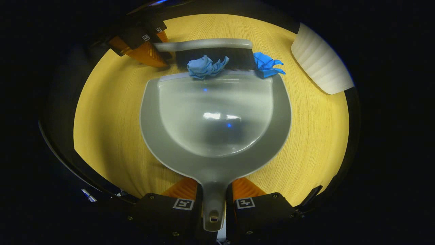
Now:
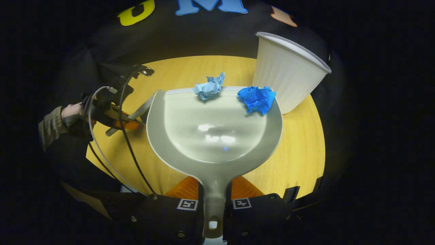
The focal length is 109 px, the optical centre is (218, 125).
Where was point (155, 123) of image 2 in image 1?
moved
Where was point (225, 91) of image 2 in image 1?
moved
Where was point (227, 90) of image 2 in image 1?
moved
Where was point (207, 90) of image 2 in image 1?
moved
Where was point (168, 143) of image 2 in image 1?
moved
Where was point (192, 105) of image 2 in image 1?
moved
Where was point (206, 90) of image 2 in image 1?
moved
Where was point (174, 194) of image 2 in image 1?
on the gripper
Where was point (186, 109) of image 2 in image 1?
moved
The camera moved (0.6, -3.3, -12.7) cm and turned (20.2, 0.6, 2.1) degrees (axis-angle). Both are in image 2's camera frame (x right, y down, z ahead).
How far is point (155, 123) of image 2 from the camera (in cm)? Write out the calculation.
Same point in image 1: it moved, so can't triangulate
Depth by eye ≈ 13.6 cm
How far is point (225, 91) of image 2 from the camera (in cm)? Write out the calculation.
Same point in image 1: it moved, so can't triangulate
Depth by eye ≈ 16.2 cm
